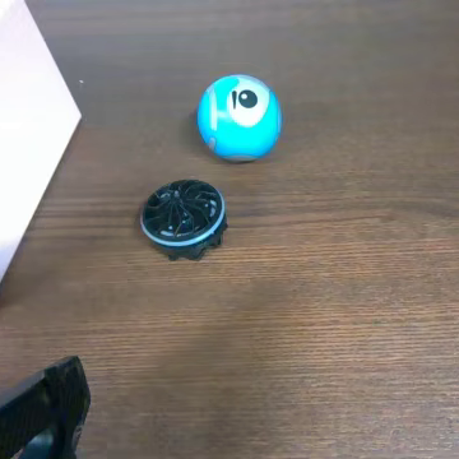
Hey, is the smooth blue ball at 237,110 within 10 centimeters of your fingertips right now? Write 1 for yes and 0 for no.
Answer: 0
